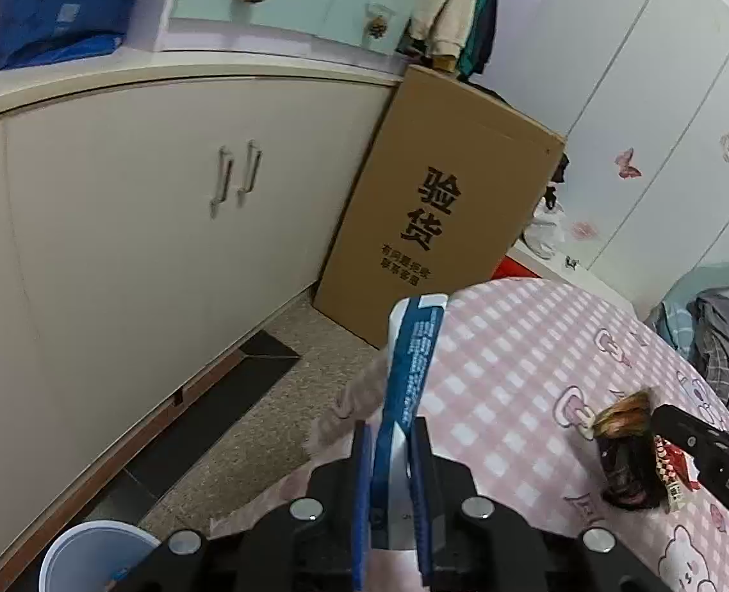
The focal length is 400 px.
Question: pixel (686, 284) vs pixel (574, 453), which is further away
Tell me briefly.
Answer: Pixel (686, 284), I'd say.

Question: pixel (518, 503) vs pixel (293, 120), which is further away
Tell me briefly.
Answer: Pixel (293, 120), I'd say.

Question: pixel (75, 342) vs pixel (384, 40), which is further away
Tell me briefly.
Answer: Pixel (384, 40), I'd say.

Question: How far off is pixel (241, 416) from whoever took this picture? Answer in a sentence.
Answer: Its depth is about 0.922 m.

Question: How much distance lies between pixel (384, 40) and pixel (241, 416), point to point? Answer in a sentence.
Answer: They're about 1.046 m apart.

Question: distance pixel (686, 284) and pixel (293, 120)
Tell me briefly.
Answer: Estimated: 1.656 m.

